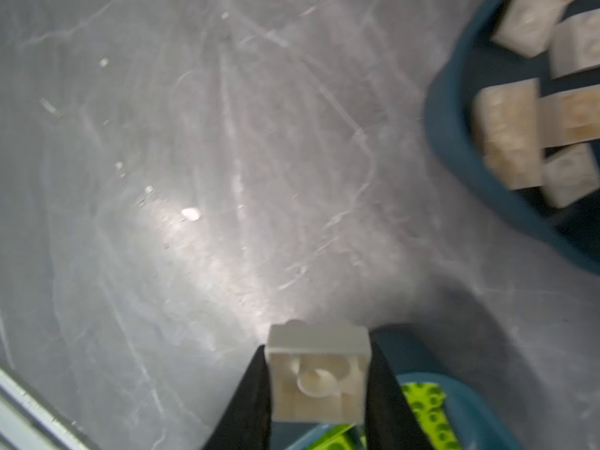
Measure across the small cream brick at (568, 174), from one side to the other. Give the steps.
Actual span ≈ 3.5 cm
Opposite edges: (557, 152), (580, 198)
Span in the image = √((580 − 557)² + (198 − 152)²) = 51 px
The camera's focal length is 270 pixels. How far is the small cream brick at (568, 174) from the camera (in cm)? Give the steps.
Distance = focal length × actual span ÷ span in the image = 270 × 3.5 ÷ 51 = 18.5 cm
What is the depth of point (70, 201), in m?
0.206
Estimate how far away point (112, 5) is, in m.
0.194
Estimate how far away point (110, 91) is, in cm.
19.9
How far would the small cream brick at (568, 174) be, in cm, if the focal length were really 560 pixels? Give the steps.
Distance = focal length × actual span ÷ span in the image = 560 × 3.5 ÷ 51 = 38.4 cm
